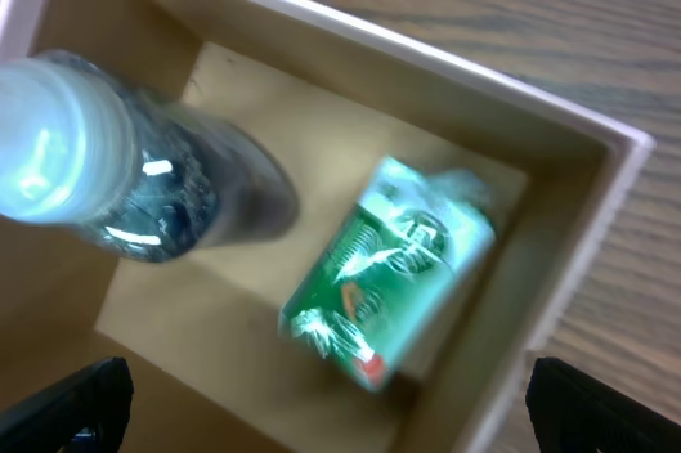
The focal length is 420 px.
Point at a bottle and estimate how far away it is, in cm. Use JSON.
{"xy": [90, 158], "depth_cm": 10.8}
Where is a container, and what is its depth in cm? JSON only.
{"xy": [79, 297], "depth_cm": 22.6}
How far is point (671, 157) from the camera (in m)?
0.182
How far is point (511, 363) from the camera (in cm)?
10.7
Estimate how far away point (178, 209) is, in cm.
12.6
